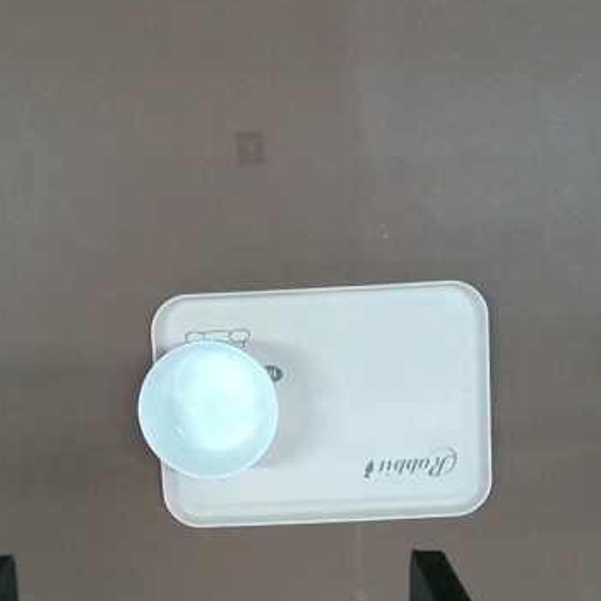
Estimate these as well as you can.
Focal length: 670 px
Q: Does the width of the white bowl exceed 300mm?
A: no
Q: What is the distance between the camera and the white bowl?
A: 605mm
